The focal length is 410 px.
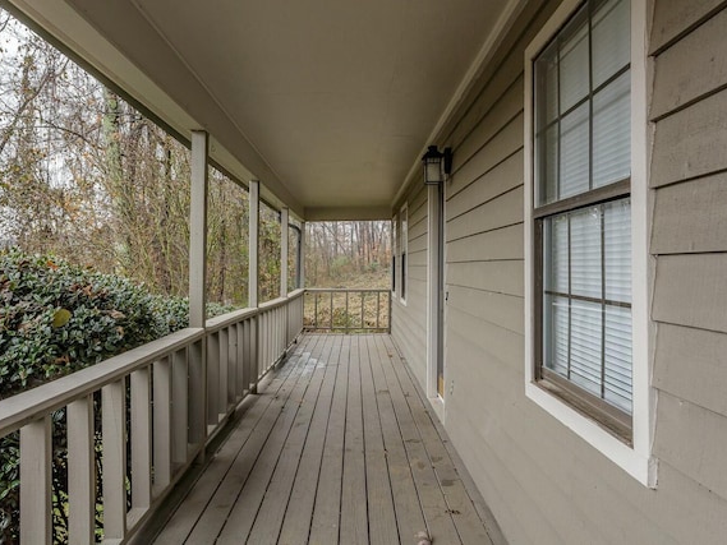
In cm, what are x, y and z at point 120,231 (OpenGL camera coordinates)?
(-293, 49, -489)

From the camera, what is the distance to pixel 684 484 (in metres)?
0.92

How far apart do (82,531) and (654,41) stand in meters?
2.36

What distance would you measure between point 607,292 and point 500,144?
1.10m

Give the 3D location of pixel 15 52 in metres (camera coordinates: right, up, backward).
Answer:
(-3.09, 1.95, -3.58)

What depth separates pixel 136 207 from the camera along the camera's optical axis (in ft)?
16.5

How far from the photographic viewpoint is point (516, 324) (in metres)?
1.86

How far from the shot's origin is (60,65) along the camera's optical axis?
410 cm

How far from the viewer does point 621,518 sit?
112 cm

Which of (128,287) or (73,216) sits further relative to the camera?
(73,216)

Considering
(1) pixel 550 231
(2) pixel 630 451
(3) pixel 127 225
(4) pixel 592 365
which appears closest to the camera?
(2) pixel 630 451

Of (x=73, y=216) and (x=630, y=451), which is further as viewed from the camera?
(x=73, y=216)

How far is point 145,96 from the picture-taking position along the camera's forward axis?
87.1 inches

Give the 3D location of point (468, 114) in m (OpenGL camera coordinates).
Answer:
(0.68, 1.04, -2.73)

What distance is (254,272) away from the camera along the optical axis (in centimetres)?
433

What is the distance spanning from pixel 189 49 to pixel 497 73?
1684 mm

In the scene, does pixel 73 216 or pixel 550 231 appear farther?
pixel 73 216

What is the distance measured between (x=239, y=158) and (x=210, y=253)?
114 inches

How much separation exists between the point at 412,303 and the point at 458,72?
10.2 ft

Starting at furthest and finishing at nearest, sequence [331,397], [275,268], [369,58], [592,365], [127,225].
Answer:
[275,268], [127,225], [331,397], [369,58], [592,365]

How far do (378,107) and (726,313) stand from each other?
273 centimetres

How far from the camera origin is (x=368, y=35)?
7.02 feet

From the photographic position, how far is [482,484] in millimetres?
2243
